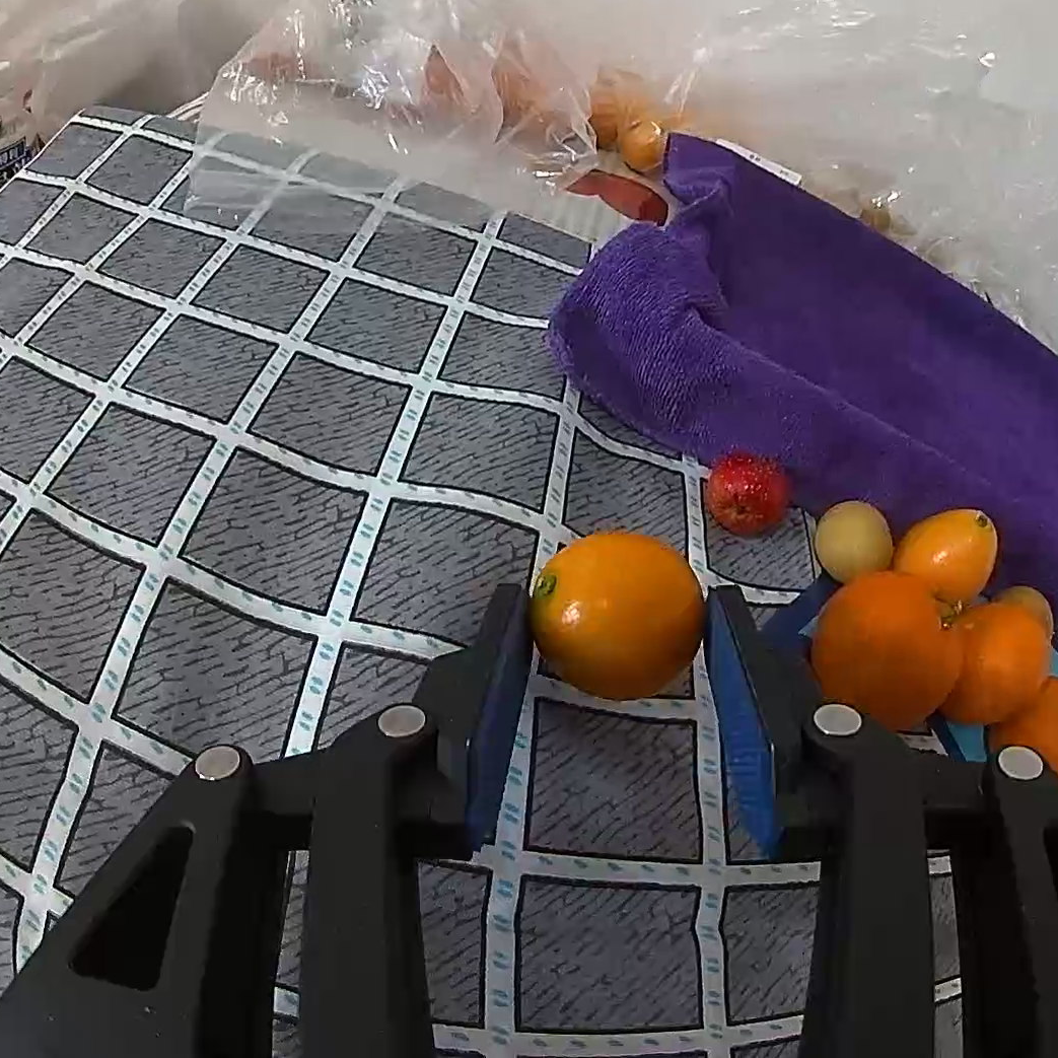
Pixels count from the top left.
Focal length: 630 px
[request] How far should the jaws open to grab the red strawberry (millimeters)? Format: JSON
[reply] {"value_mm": 25}
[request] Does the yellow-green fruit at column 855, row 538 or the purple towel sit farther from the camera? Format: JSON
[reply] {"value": "purple towel"}
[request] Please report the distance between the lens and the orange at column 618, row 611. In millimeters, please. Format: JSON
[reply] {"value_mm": 107}
